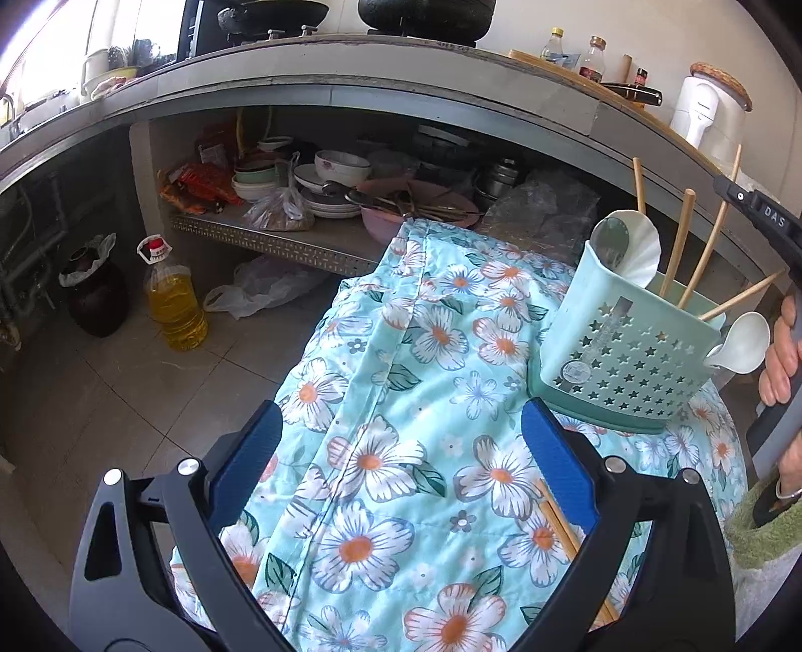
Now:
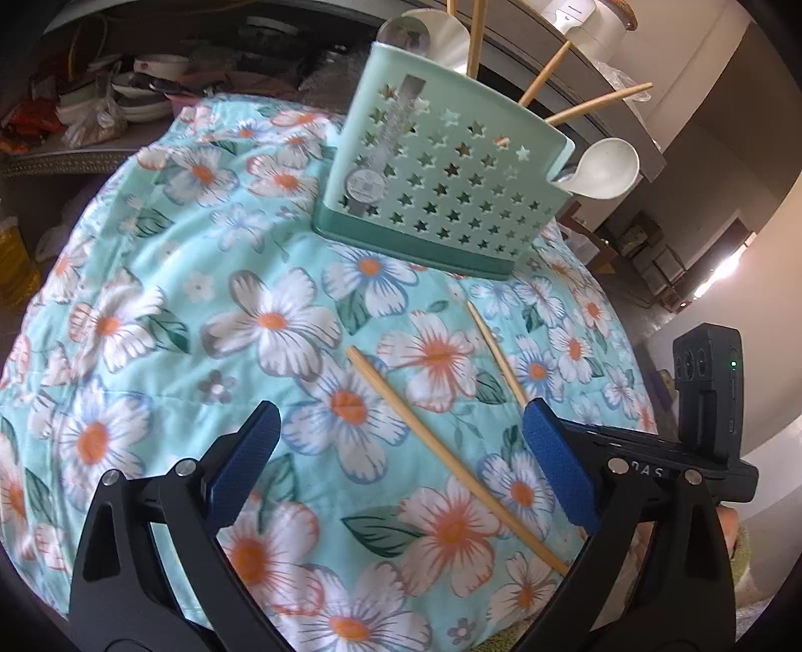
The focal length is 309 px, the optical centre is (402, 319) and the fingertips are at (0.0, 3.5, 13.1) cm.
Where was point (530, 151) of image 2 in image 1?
[695, 347]
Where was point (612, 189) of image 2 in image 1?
[748, 363]
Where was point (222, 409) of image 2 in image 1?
[464, 536]
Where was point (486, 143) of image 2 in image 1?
[666, 346]
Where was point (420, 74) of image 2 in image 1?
[629, 297]
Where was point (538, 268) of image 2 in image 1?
[685, 418]
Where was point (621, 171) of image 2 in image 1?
[756, 343]
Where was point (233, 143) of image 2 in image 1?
[459, 302]
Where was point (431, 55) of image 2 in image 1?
[628, 252]
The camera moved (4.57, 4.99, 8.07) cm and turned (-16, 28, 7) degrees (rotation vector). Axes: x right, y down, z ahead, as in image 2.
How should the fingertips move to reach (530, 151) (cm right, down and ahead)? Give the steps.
Match in image 1: (695, 347)
Lens distortion: too large to triangulate
Depth ≈ 16.6 cm
Right of the camera ≈ 8.3 cm
Down from the camera ≈ -10.9 cm
Offset = (right, down, depth) - fingertips = (8.3, -10.9, 16.6) - (0.0, 3.5, 13.1) = (8.3, -14.4, 3.5) cm
Would closing now pinch that exact spot? no
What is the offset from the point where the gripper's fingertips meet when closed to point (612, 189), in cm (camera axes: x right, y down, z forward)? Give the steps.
Match in image 1: (748, 363)
Lens distortion: too large to triangulate
Depth ≈ 18.0 cm
Right of the camera ≈ 16.0 cm
Down from the camera ≈ -9.9 cm
Offset = (right, down, depth) - fingertips = (16.0, -9.9, 18.0) - (0.0, 3.5, 13.1) = (16.0, -13.4, 4.9) cm
Would closing now pinch that exact spot? no
